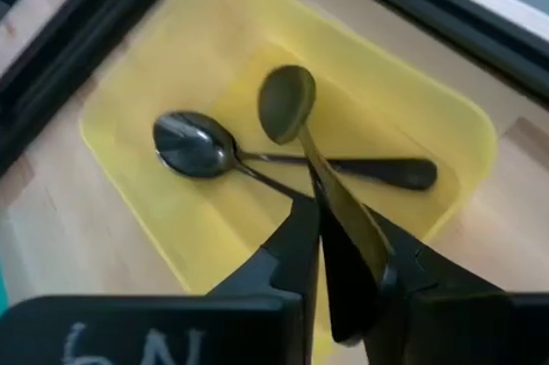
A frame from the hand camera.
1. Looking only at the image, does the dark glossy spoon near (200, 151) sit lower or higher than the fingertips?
higher
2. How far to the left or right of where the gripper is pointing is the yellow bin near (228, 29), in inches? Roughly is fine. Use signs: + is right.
-2
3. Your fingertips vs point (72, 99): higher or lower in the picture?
lower
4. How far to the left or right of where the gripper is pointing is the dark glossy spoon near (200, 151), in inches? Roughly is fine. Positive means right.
-3
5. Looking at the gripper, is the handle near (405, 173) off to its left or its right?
right
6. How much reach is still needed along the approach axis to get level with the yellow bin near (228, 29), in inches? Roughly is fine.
6
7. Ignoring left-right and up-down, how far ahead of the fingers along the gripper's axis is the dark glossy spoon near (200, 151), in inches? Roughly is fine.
5
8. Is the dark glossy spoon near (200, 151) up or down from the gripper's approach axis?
down
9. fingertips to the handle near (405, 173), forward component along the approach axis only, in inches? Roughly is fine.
3
